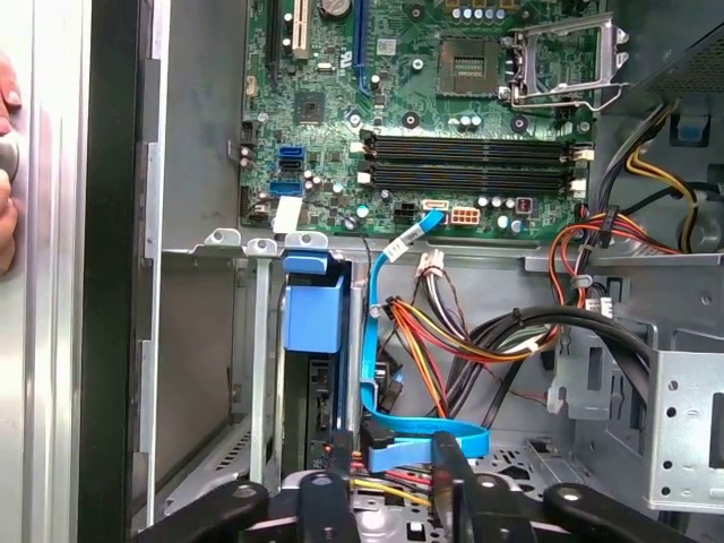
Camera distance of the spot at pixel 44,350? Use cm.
35.5 cm
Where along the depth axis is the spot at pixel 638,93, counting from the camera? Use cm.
27.9 cm
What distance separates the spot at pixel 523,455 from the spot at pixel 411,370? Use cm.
9.7 cm
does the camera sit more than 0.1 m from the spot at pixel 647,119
yes
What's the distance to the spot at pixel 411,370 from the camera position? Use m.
0.335 m
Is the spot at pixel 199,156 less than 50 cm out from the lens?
yes
